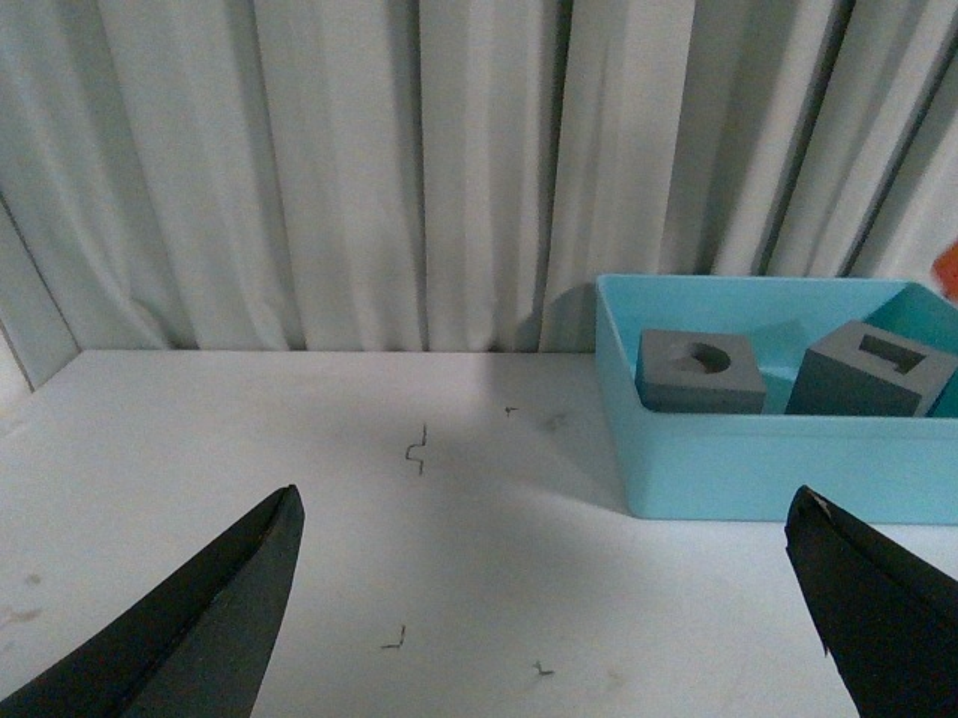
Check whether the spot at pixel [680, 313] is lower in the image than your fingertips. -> No
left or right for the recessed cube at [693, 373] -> Right
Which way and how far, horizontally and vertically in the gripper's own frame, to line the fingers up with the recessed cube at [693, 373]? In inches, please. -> Right 6.3 inches / down 6.6 inches
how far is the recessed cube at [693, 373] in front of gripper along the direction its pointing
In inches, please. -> Around 12.8 inches
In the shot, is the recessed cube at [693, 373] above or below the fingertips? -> Above
